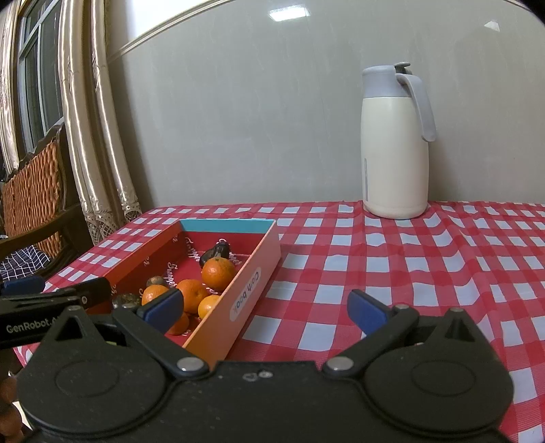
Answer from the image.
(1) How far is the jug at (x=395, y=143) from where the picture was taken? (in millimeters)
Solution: 350 mm
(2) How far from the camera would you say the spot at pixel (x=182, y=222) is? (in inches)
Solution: 15.5 in
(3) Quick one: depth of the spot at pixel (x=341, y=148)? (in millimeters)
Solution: 512 mm
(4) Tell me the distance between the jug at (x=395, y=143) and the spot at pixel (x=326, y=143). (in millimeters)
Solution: 193 mm
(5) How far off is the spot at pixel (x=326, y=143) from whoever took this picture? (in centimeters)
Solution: 52.0 cm
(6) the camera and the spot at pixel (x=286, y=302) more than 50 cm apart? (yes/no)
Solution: no
